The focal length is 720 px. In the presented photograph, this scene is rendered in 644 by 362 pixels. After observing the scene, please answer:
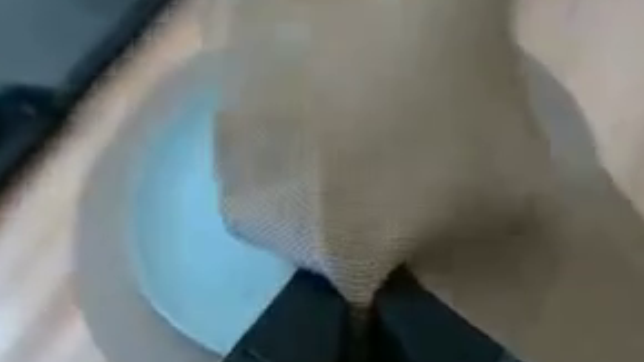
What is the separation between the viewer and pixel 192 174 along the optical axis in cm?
54.1

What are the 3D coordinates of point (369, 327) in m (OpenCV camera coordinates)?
(0.006, 0.018, 0.090)

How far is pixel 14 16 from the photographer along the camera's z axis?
2.044 metres

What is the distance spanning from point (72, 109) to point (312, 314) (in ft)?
1.885

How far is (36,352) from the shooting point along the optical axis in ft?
1.578

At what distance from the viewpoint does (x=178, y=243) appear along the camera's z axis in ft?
1.659

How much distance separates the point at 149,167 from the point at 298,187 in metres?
0.455

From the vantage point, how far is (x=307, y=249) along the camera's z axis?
0.335ft

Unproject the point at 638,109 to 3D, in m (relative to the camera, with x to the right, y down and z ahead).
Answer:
(0.220, -0.050, 0.513)

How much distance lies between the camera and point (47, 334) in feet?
1.600

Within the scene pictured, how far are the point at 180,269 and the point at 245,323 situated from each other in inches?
2.56

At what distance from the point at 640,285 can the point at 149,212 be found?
0.327m

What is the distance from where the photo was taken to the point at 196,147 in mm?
554

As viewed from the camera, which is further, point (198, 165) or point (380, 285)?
point (198, 165)

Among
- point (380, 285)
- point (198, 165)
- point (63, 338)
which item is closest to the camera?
point (380, 285)

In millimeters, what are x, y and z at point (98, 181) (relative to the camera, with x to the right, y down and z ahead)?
(-177, 0, 559)

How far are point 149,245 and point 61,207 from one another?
0.100m

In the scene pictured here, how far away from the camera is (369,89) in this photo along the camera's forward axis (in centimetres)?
11.6

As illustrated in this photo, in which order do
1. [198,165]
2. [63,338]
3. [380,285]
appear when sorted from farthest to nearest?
[198,165]
[63,338]
[380,285]

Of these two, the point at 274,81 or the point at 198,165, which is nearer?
the point at 274,81

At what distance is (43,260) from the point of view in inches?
20.67

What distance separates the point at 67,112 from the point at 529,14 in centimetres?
39.5
